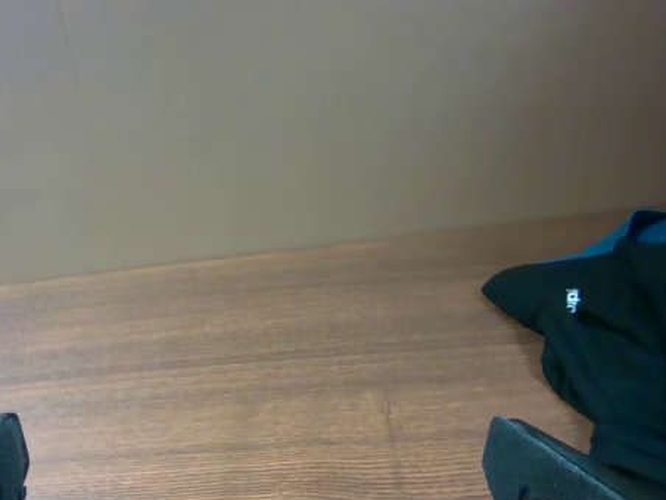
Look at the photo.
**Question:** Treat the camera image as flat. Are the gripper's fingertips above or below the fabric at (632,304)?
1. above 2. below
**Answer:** 2

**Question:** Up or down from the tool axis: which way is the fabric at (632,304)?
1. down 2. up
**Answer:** 1

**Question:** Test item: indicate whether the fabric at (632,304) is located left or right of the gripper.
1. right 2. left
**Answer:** 1

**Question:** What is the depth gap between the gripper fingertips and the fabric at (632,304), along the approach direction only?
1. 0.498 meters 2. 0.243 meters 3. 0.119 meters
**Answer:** 2

